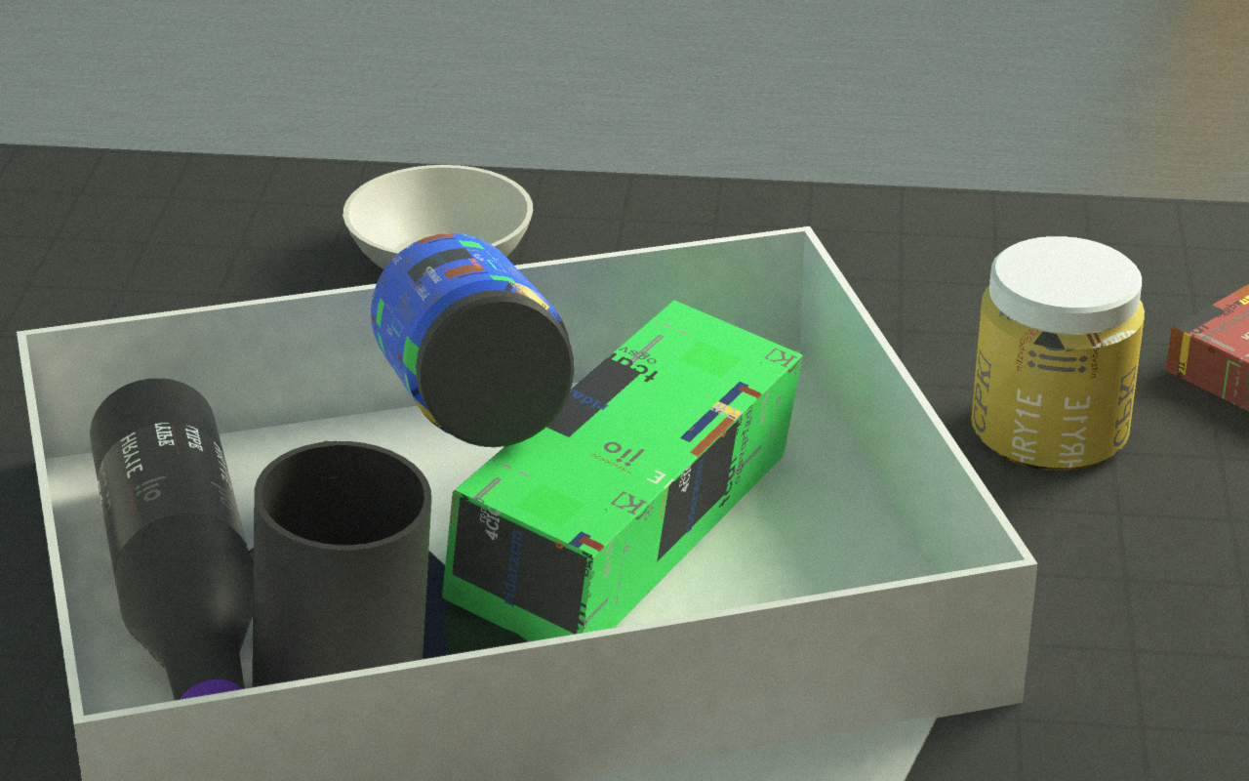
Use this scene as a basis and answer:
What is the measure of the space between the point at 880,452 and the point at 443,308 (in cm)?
24.4

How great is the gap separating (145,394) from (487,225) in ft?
0.989

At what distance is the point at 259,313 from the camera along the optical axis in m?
1.282

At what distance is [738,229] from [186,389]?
379mm

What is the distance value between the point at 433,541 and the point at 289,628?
7.06 inches

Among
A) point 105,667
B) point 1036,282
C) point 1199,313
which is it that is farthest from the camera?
point 1199,313

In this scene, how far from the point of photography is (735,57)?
11.594 feet

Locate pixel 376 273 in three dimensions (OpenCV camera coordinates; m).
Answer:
(-0.137, -0.065, 1.453)

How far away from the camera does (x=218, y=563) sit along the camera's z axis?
3.714 ft

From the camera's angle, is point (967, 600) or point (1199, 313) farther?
point (1199, 313)

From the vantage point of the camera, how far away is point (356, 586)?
104.8 cm

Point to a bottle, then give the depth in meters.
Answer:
(174, 533), 1.140 meters

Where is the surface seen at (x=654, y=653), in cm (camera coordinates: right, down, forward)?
(1.2, 10.7, 107.2)

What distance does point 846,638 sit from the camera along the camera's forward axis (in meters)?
1.096

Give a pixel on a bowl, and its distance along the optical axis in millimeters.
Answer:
[436, 209], 1487 millimeters

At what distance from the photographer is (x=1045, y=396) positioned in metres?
1.263

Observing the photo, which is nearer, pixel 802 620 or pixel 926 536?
pixel 802 620

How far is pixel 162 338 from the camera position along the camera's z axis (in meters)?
1.275

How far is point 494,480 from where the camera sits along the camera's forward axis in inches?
45.39
